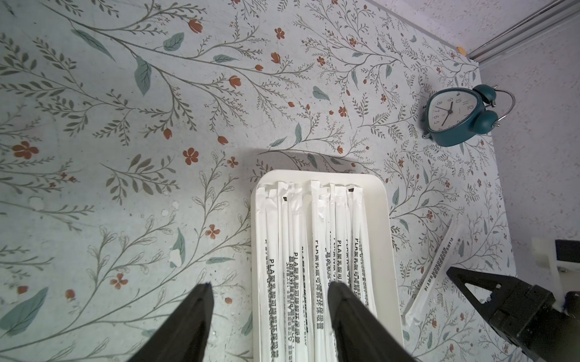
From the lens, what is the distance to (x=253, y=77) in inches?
10.30

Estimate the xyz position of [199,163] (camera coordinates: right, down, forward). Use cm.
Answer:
(-8.5, -1.6, 21.9)

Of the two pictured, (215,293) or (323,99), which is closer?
(215,293)

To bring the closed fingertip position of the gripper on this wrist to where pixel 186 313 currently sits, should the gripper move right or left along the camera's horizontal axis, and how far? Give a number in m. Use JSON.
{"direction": "left", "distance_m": 0.033}

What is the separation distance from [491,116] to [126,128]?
49.7 centimetres

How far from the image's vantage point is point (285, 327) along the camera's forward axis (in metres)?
0.218

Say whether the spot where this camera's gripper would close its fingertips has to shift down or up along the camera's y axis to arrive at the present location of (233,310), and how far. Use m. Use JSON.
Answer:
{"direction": "down", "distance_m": 0.077}

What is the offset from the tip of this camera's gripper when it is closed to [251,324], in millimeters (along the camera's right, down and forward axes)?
(-29, 95, 120)

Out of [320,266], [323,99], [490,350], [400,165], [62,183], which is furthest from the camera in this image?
[490,350]

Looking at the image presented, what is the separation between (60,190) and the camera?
0.557ft

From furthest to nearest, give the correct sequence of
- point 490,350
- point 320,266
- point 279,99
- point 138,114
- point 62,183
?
1. point 490,350
2. point 279,99
3. point 320,266
4. point 138,114
5. point 62,183

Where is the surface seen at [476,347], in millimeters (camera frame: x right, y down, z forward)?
(358, 285, 365)

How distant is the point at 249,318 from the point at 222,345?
0.033 m

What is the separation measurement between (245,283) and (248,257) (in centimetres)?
2.5

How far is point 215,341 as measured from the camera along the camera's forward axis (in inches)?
7.82

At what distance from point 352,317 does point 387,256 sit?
22.9 centimetres

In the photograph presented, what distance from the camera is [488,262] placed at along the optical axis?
1.383 feet

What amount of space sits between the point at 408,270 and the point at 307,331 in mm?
202

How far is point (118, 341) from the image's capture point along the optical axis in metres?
0.170

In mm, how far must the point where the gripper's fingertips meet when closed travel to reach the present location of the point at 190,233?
141

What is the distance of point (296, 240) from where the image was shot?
0.238 metres

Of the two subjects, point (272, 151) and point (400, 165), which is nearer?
point (272, 151)

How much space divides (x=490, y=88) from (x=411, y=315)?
0.364 meters

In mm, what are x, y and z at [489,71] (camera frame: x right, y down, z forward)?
(591, -281, 567)

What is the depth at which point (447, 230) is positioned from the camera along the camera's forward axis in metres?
0.382

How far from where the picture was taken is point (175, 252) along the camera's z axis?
0.646ft
